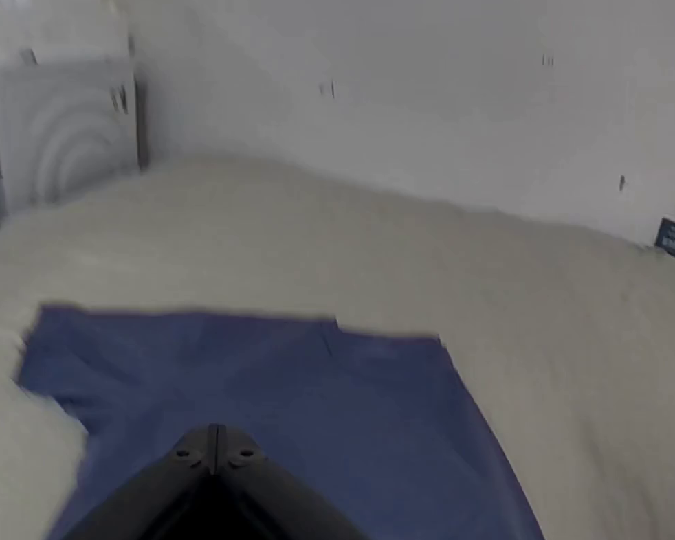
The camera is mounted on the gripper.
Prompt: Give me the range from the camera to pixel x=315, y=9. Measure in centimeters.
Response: Close to 98 centimeters.

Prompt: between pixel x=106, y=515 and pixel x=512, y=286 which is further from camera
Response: The more distant is pixel x=512, y=286.

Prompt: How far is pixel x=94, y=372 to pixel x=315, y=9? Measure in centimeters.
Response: About 110 centimeters.

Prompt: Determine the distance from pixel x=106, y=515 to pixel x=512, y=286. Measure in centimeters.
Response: roughly 71 centimeters

